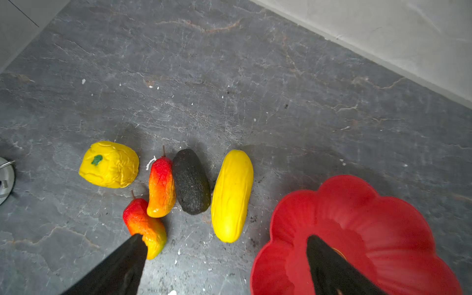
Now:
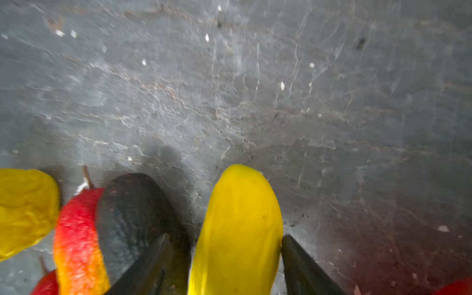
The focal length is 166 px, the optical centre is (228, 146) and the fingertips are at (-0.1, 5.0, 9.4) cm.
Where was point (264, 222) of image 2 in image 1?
[246, 175]
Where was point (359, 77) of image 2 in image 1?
[286, 119]
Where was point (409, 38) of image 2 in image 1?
[304, 106]
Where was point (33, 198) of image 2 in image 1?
[134, 159]
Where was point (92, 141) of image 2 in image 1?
[160, 137]
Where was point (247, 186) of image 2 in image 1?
[240, 157]
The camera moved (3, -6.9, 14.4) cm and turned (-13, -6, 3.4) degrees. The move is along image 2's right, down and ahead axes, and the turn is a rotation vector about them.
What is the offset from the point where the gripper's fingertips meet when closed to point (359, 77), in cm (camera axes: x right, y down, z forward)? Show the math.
In image 1: (286, 119)
Lens distortion: small
With the camera's turn undone = (286, 119) rotated by (13, 6, -3.4) degrees = (308, 71)
Disparity in x = 308 − 359 = -51 px
Pixels from centre = 308 − 228 = 80 px
Depth = (focal length × move right − pixels from centre × move ahead) / disparity = (166 × 3 − 80 × 14.4) / (-51) = (498 − 1152) / (-51) = -654 / (-51) = 12.8 cm
Right of the camera ≈ 10.2 cm
Down from the camera ≈ -5.0 cm
From the fingertips = (right, down, depth) − fingertips = (10.2, -5.0, 12.8) − (-0.1, 5.0, 9.4) = (10.3, -10.0, 3.4) cm
Is that point where the fingertips would close? no
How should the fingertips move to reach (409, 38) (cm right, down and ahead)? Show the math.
In image 1: (304, 106)
Lens distortion: small
With the camera's turn undone = (304, 106) rotated by (13, 6, -3.4) degrees = (331, 53)
Disparity in x = 331 − 409 = -78 px
Pixels from centre = 331 − 228 = 103 px
Depth = (focal length × move right − pixels from centre × move ahead) / disparity = (166 × 3 − 103 × 14.4) / (-78) = (498 − 1483.2) / (-78) = -985.2 / (-78) = 12.6 cm
Right of the camera ≈ 13.8 cm
Down from the camera ≈ -7.7 cm
From the fingertips = (right, down, depth) − fingertips = (13.8, -7.7, 12.6) − (-0.1, 5.0, 9.4) = (13.9, -12.7, 3.2) cm
Is that point where the fingertips would close? no
